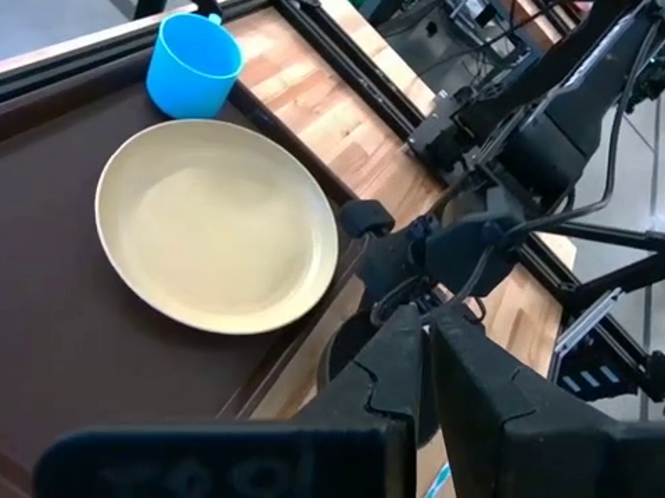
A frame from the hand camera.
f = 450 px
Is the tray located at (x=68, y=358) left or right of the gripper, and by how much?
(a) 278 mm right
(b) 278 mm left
b
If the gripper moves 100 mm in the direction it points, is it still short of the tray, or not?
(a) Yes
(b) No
a
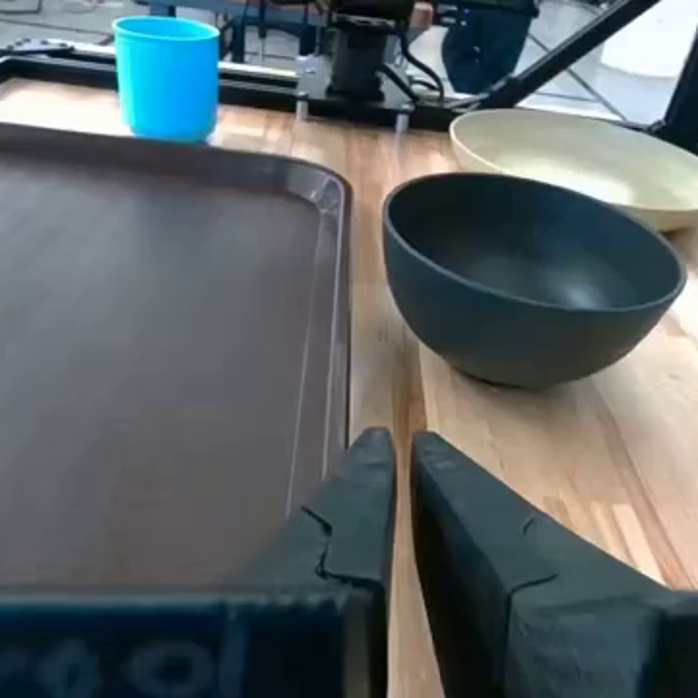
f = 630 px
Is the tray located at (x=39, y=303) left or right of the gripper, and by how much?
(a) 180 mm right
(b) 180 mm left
b
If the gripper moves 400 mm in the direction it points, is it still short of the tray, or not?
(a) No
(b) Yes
a
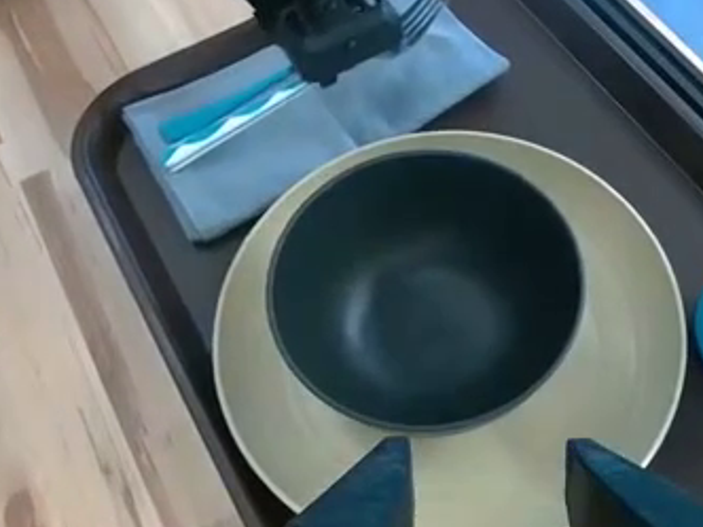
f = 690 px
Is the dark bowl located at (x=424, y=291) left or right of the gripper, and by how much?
18 mm left.
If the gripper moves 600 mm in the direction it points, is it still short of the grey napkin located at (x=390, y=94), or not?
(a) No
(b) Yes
a
